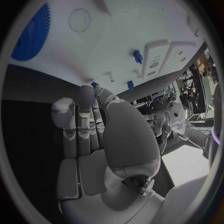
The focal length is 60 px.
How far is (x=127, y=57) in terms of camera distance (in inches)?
3.97

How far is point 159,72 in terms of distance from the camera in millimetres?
161

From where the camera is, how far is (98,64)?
0.322ft

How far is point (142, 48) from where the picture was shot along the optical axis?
0.082 m

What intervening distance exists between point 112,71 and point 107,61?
30 mm

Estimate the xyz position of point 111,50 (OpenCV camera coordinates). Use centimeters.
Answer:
(0.1, -7.6, 8.0)

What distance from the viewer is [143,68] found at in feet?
0.454

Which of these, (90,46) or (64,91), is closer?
(90,46)

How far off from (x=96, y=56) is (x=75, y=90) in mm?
100

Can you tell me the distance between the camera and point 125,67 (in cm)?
12.5

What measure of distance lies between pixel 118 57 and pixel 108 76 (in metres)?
0.049

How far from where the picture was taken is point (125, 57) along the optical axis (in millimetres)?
99

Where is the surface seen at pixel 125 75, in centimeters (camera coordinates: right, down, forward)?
(4.0, -7.8, 15.5)

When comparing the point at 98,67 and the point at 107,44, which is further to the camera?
the point at 98,67

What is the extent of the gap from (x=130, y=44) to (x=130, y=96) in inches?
12.87

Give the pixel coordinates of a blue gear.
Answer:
(30, 35)

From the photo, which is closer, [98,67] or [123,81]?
[98,67]

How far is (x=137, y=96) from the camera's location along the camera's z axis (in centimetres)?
43.5
